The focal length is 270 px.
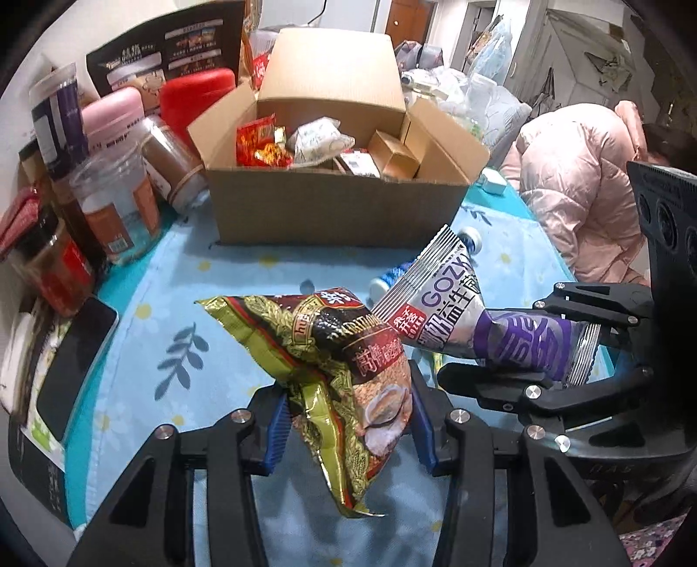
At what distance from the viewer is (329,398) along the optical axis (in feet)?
0.278

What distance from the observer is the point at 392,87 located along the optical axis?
0.342 metres

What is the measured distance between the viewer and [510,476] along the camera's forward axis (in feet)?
0.197

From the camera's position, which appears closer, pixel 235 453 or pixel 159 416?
pixel 235 453

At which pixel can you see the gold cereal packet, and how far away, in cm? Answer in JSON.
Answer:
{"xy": [343, 370], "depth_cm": 8.2}

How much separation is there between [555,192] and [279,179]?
459 mm

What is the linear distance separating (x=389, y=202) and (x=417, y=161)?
0.514 ft

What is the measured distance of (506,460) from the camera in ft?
0.200

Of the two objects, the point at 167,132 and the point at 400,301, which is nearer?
the point at 400,301

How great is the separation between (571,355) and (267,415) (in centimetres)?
13.4

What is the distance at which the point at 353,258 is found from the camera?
25.5 cm

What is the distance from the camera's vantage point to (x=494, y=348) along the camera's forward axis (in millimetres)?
95

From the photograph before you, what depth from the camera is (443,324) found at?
10.9 centimetres

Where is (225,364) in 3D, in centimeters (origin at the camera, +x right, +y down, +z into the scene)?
(-8.8, 5.0, 17.6)

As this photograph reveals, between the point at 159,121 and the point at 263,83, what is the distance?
0.191m

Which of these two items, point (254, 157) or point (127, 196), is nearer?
point (127, 196)

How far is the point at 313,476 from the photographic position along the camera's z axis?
141 millimetres

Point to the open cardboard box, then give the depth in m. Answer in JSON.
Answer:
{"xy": [332, 209], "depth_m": 0.220}

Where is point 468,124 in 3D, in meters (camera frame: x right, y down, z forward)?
(0.190, -0.268, 0.325)
